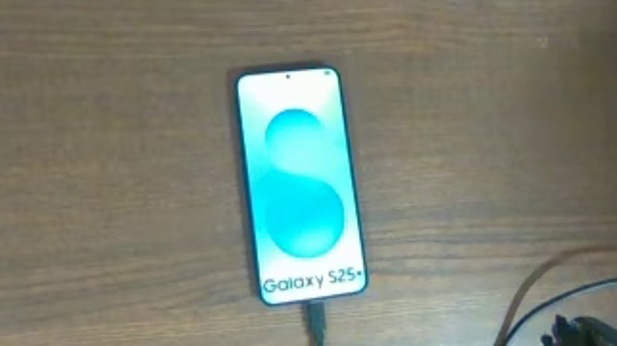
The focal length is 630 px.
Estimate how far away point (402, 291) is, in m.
0.440
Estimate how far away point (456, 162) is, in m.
0.463
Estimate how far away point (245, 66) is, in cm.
44.7
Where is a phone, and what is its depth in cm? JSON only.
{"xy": [312, 268], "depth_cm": 42.5}
